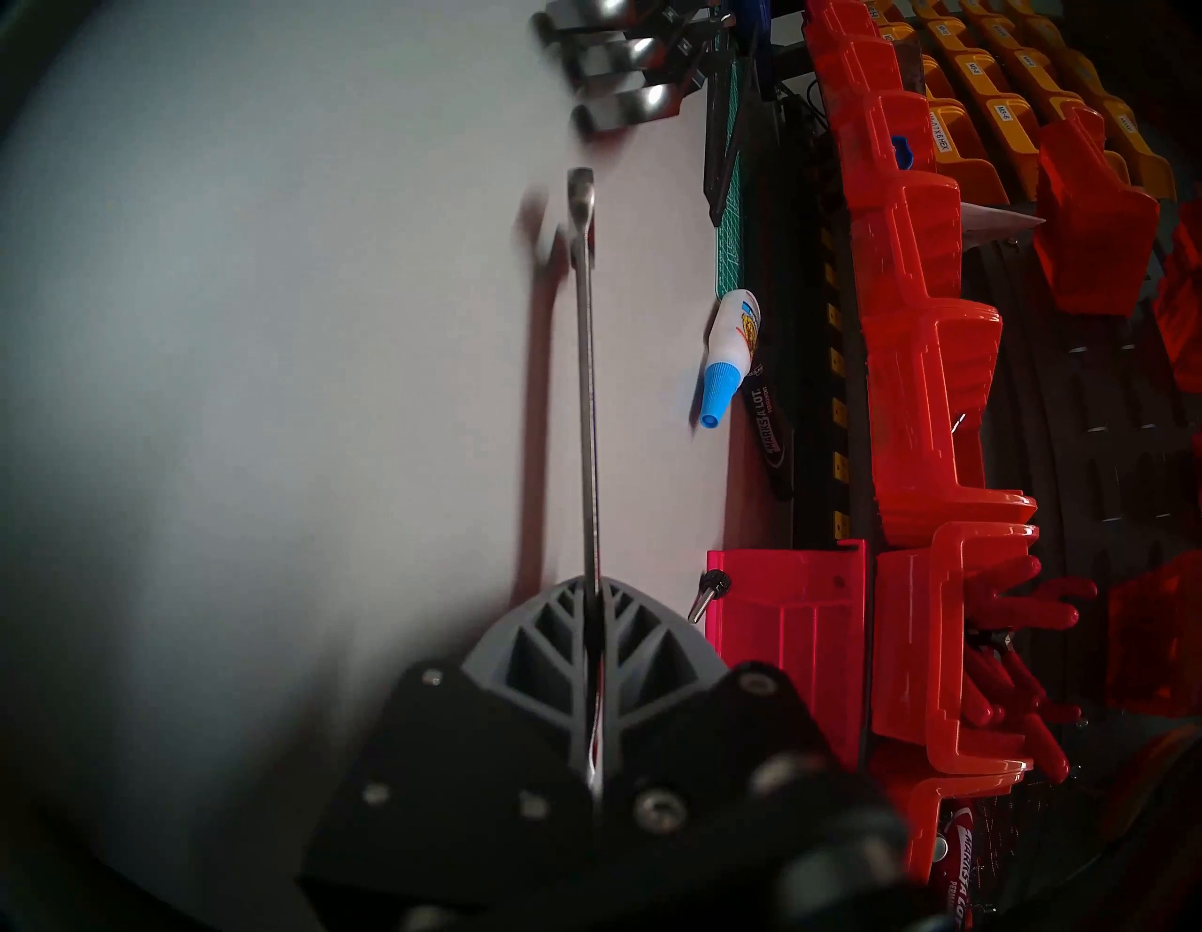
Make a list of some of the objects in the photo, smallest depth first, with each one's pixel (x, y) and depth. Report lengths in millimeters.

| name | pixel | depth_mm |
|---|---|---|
| red plastic bin | [905, 772] | 168 |
| red plastic bin | [917, 678] | 174 |
| red plastic bin | [930, 370] | 206 |
| red plastic bin | [801, 613] | 212 |
| red plastic bin | [907, 249] | 232 |
| white glue bottle | [733, 336] | 244 |
| red plastic bin | [864, 134] | 273 |
| green cutting mat | [728, 262] | 309 |
| yellow plastic bin | [961, 155] | 390 |

